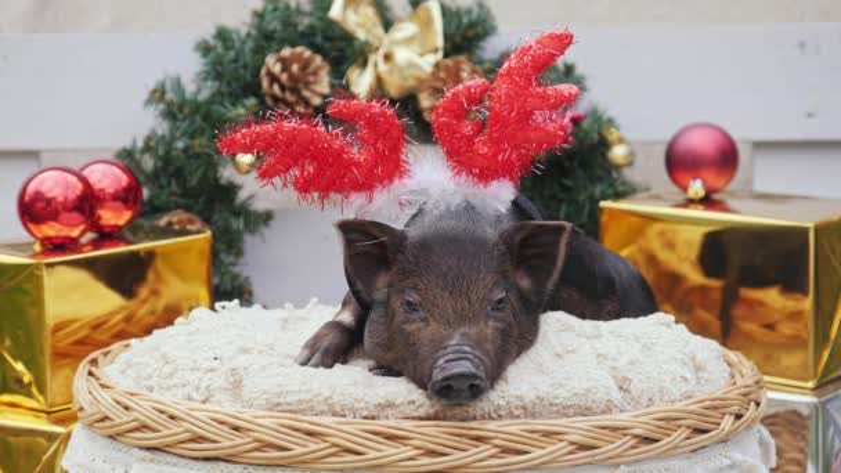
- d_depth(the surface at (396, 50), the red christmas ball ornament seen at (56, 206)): 0.29m
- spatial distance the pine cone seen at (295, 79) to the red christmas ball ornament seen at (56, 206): 0.33m
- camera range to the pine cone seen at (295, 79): 1.62m
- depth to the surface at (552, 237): 1.11m
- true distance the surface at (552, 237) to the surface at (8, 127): 1.04m
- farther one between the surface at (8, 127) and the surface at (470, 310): the surface at (8, 127)
